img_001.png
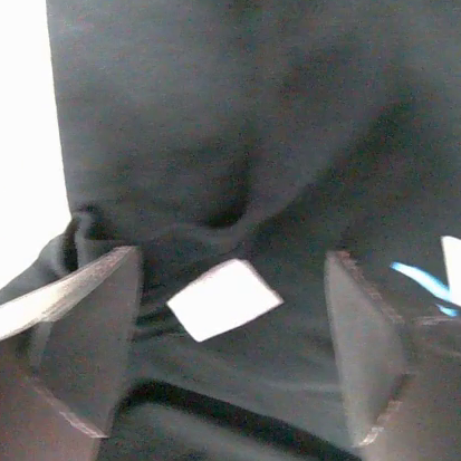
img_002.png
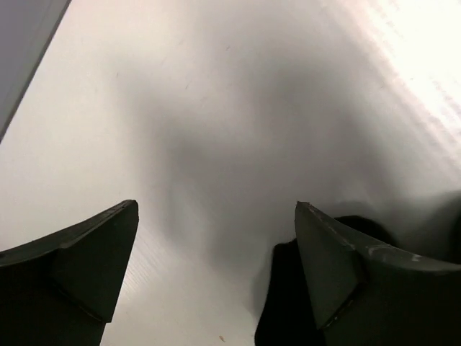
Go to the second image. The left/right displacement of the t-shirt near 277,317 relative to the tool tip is 0.04 m to the right.
